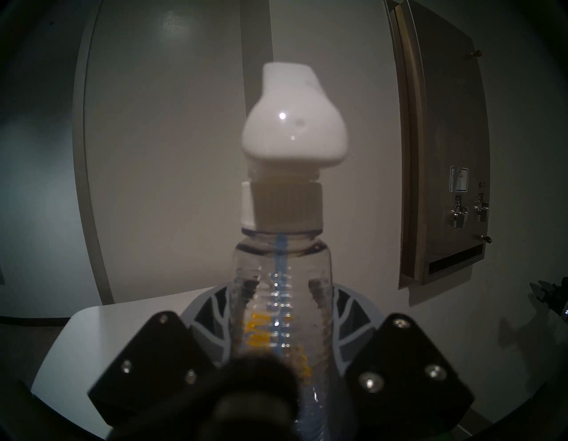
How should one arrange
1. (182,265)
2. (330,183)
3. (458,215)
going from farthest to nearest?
(182,265)
(458,215)
(330,183)

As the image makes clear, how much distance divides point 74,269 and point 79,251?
5.9cm

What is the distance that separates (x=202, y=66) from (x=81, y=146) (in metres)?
0.381

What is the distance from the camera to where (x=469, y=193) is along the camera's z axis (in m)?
0.481

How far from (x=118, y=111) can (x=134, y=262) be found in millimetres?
400

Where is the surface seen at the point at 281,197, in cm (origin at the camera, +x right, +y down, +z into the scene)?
(-0.1, -1.0, 9.0)

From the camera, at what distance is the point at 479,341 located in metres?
0.773

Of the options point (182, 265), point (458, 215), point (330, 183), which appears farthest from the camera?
point (182, 265)

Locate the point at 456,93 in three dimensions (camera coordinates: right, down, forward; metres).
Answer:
(0.411, -0.304, 0.423)

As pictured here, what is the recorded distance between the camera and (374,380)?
0.174 ft

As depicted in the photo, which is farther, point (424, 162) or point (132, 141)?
point (132, 141)

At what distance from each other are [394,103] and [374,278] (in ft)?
1.266

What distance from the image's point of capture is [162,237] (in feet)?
1.841

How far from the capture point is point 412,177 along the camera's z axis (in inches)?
17.60

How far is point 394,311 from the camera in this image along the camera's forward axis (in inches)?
20.52

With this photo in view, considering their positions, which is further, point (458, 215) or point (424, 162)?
point (458, 215)

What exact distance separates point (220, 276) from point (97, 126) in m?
0.527

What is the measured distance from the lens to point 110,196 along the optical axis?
50.5cm

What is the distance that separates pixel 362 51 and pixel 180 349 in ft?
1.751

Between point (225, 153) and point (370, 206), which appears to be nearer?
point (370, 206)

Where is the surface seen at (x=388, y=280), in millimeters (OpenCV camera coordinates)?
(250, 139, 494)

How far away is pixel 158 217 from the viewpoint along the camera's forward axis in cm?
55.2

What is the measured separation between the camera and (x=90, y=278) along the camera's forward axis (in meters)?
0.516
